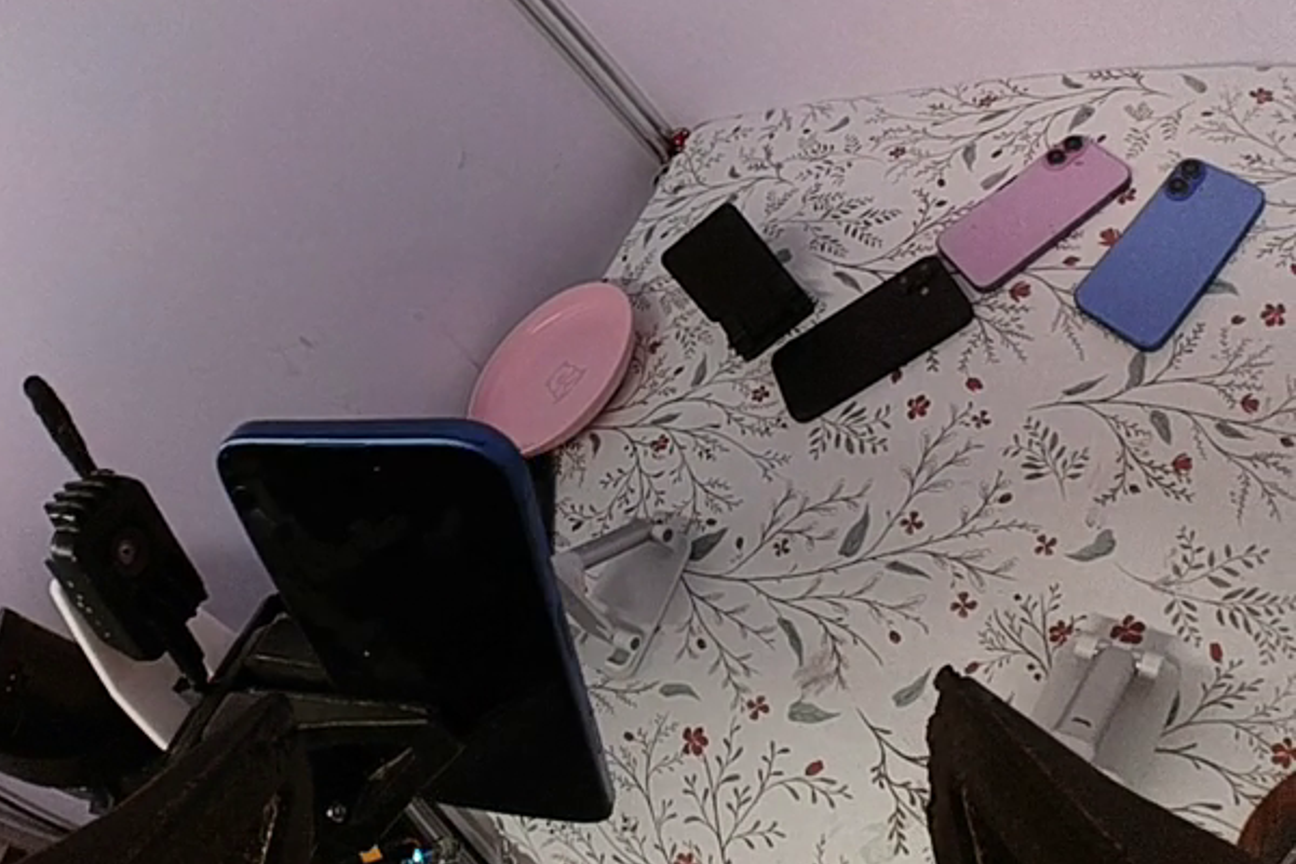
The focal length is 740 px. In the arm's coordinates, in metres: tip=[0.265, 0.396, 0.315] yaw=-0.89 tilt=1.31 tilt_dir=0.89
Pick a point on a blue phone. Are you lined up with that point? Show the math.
Blue phone: pixel (1169, 255)
Spot straight below the gripper: (1018, 831)
Gap right in the image ~ 0.207 m
Gap up in the image ~ 0.267 m
Image right, in the arm's axes = (cos(yaw), sin(yaw)) = (cos(-0.89), sin(-0.89)) = (0.629, -0.777)
Image up, in the arm's axes = (-sin(yaw), cos(yaw)) = (0.777, 0.629)
Move = gap right * image right + gap up * image up = 0.207 * (0.629, -0.777) + 0.267 * (0.777, 0.629) = (0.338, 0.007) m
Target = tip + move = (0.265, 0.396) + (0.338, 0.007) = (0.603, 0.403) m
Distance to move = sqrt(0.338**2 + 0.007**2) = 0.338 m
Lined up (within 0.02 m)? 0.338 >= 0.02, so no
